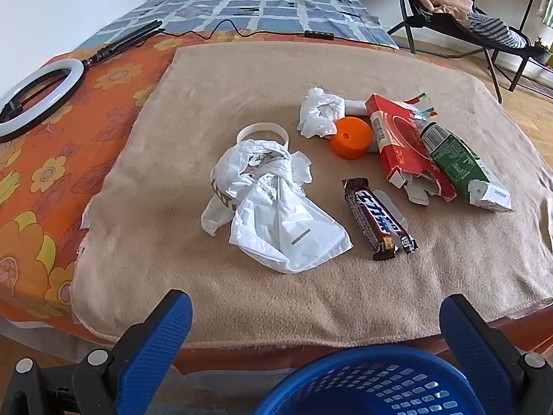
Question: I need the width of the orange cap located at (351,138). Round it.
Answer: roughly 4 centimetres

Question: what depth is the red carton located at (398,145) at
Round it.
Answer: It's 30 centimetres away.

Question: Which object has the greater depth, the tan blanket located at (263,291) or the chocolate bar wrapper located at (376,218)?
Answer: The chocolate bar wrapper is further away.

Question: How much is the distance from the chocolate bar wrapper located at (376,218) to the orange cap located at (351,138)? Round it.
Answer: Straight line: 10 centimetres.

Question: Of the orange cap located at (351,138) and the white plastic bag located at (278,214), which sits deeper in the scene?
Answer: The orange cap is further away.

